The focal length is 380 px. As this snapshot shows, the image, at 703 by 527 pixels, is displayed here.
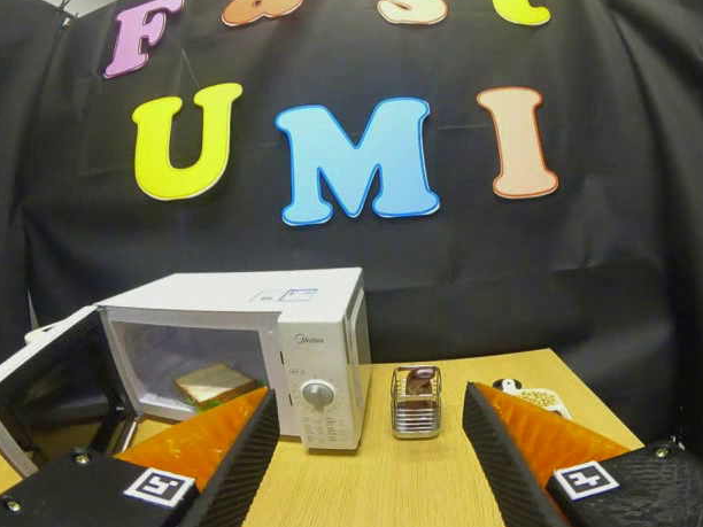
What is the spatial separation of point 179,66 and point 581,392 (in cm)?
126.5

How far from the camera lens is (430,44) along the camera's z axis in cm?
73.8

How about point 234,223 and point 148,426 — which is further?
point 234,223

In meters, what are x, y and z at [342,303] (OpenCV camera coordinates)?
(-0.012, 0.061, 0.487)

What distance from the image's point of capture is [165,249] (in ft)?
2.74

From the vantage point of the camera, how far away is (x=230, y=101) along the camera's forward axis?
0.79m

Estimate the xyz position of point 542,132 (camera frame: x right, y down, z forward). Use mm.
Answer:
(448, -343, 726)

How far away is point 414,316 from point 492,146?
469 millimetres

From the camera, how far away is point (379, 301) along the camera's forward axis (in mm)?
798

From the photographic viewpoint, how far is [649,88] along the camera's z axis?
0.57 metres

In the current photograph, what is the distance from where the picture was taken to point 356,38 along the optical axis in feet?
2.47

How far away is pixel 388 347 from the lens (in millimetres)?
802

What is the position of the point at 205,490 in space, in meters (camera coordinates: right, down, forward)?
(-0.040, 0.069, 0.075)

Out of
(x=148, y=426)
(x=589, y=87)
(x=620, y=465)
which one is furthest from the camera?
(x=589, y=87)

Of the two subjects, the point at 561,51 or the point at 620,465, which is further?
the point at 561,51

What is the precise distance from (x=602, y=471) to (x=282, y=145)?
845mm

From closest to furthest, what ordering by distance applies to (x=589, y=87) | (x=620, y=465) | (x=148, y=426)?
1. (x=620, y=465)
2. (x=148, y=426)
3. (x=589, y=87)

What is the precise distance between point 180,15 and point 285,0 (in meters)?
0.33

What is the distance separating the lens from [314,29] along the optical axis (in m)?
0.76

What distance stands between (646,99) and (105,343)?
1.28 m

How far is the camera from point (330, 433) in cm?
45.0

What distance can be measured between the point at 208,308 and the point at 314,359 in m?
0.17
